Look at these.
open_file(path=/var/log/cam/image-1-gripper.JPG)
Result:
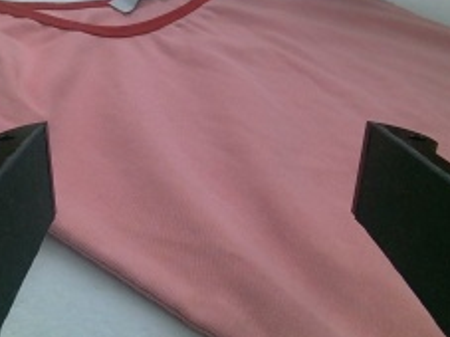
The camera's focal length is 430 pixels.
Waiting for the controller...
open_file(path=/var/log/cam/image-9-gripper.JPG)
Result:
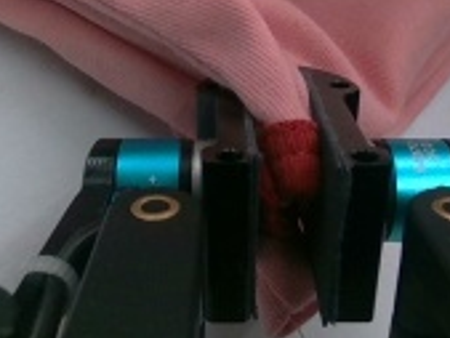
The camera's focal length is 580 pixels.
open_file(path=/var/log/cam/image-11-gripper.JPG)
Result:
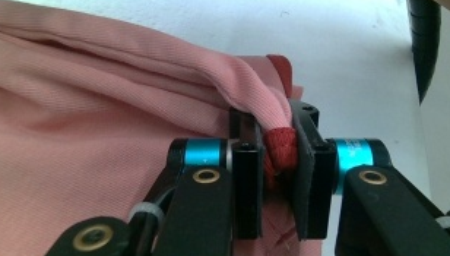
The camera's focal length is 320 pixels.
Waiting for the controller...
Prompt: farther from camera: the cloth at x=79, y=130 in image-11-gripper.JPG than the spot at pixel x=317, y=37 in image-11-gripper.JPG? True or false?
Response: false

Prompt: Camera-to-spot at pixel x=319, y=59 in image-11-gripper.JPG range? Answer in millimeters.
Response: 191 millimeters

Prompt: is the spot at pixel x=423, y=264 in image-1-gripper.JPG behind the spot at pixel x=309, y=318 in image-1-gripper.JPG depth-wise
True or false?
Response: false

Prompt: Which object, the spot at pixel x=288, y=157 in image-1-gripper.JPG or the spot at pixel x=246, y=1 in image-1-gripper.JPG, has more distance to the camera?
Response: the spot at pixel x=246, y=1 in image-1-gripper.JPG

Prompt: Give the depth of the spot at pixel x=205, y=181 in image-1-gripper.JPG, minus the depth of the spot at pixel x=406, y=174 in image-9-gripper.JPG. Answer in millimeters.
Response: 84 millimeters

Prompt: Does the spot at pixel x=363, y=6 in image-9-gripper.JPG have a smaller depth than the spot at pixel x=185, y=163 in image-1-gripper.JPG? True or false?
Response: true

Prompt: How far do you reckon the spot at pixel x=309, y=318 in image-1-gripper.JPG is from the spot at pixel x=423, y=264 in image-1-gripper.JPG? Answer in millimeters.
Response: 56 millimeters

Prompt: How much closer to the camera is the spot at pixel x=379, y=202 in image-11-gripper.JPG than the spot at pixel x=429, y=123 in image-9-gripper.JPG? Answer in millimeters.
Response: 76 millimeters

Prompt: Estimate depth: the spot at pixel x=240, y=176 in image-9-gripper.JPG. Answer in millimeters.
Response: 80 millimeters

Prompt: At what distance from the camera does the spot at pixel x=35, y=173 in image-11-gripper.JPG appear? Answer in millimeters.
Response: 114 millimeters

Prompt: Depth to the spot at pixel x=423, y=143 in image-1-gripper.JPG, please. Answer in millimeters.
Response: 94 millimeters

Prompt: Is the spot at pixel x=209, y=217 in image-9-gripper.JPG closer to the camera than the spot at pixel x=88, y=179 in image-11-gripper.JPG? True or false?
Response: true

